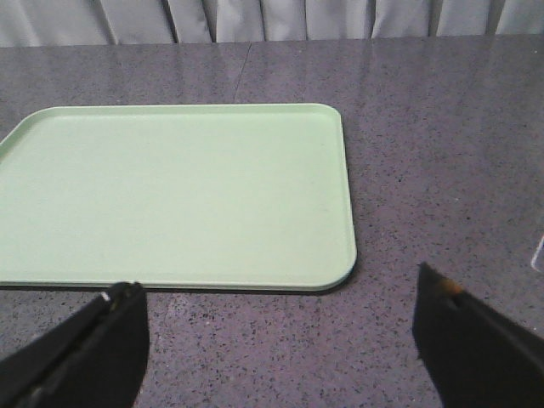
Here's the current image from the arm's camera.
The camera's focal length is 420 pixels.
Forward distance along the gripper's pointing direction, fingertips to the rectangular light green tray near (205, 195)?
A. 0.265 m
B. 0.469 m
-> A
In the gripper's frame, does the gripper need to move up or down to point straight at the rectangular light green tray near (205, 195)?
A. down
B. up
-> A
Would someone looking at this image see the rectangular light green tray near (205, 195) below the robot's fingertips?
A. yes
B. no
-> B
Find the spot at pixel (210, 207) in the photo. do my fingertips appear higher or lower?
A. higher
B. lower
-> B
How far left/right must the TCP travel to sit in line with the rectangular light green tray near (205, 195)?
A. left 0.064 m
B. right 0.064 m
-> A
